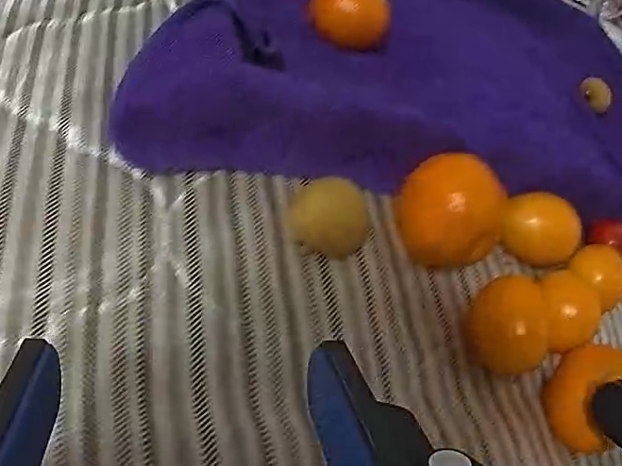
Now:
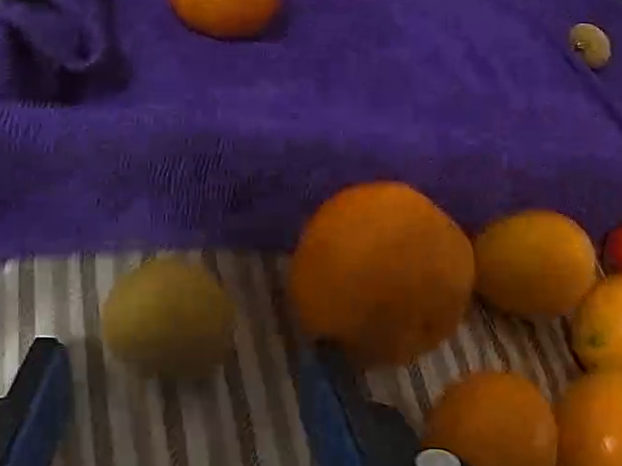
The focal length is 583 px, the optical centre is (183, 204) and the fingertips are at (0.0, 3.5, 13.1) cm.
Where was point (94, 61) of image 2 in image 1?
[273, 48]
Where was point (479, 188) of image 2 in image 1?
[514, 172]
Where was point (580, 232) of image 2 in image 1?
[575, 214]
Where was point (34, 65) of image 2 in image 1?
[246, 43]
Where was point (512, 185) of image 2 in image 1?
[533, 177]
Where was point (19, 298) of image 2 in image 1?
[226, 193]
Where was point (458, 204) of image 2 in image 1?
[504, 177]
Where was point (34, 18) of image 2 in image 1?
[242, 10]
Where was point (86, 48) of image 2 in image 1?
[268, 38]
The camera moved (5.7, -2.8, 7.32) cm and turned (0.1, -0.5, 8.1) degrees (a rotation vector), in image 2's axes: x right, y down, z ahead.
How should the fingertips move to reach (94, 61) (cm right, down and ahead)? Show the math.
Match in image 1: (273, 48)
Lens distortion: small
Without the rotation = (273, 48) rotated by (-0.1, 0.5, -8.1) degrees = (255, 37)
Shift in x = 255 - 94 = 161 px
Pixels from centre = 255 - 183 = 72 px
Depth = (focal length * move right - pixels from centre * move ahead) / shift = (583 * 5.7 - 72 * 7.32) / 161 = (3323.1 - 527.04) / 161 = 2796.06 / 161 = 17.4 cm
Right of the camera ~ -2.7 cm
Down from the camera ~ -4.4 cm
From the fingertips = (right, down, depth) - fingertips = (-2.7, -4.4, 17.4) - (0.0, 3.5, 13.1) = (-2.7, -7.9, 4.3) cm
Would closing now pinch that exact spot? no
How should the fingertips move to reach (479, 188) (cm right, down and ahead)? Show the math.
Match in image 1: (514, 172)
Lens distortion: too large to triangulate
Depth ~ 14.2 cm
Right of the camera ~ 8.0 cm
Down from the camera ~ -0.4 cm
From the fingertips = (right, down, depth) - fingertips = (8.0, -0.4, 14.2) - (0.0, 3.5, 13.1) = (8.0, -3.9, 1.1) cm
Would closing now pinch that exact spot? no
